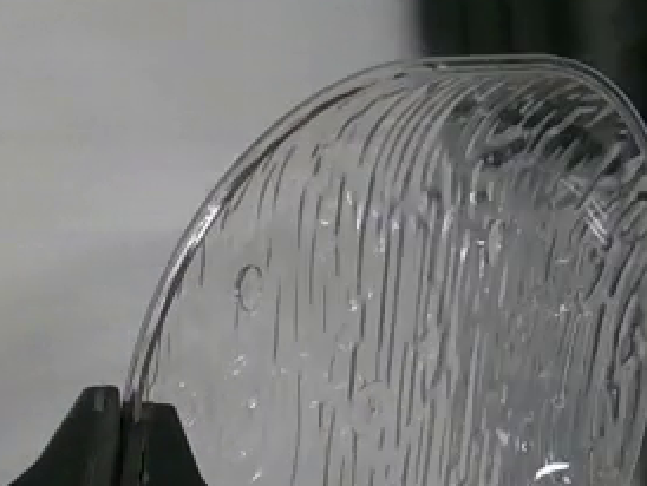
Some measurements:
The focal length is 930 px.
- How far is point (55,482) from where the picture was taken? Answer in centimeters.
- The depth is 9.8 centimeters.
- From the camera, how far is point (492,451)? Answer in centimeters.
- I'd say 20.8 centimeters.
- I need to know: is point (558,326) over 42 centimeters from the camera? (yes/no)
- No
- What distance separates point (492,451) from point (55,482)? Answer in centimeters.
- I get 12.9 centimeters.
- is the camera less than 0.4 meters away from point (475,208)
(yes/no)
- Yes
